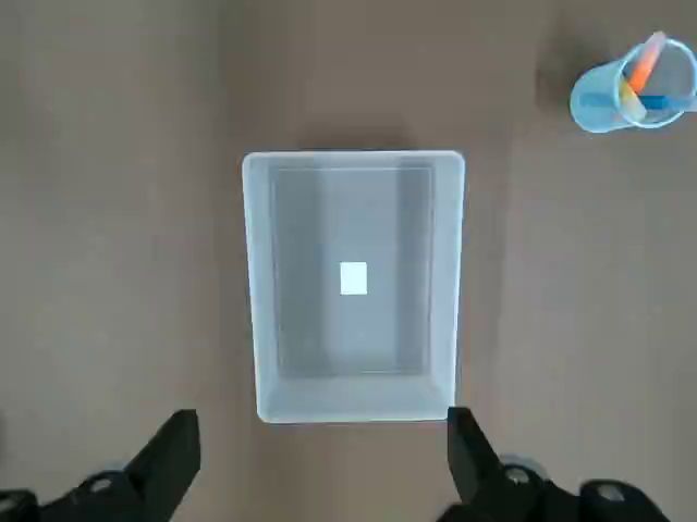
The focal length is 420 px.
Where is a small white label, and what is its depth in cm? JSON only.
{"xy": [354, 277], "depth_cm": 58.1}
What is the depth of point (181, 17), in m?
0.51
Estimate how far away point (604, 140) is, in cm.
55.0
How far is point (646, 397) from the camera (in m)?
0.62
